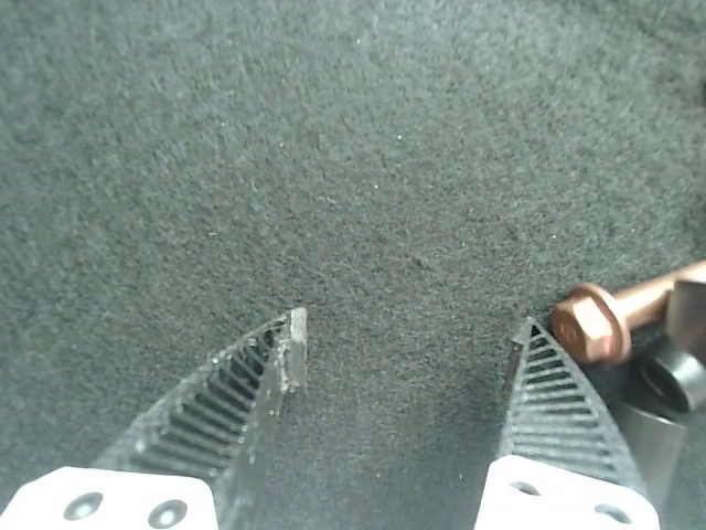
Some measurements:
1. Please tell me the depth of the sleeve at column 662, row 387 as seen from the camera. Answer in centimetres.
13.3 cm
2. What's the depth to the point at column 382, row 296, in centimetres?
14.7 cm
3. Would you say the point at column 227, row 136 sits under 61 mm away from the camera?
No
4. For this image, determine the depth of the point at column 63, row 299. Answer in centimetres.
14.1 cm
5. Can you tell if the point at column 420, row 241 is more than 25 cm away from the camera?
No
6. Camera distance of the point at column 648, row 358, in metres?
0.134 m
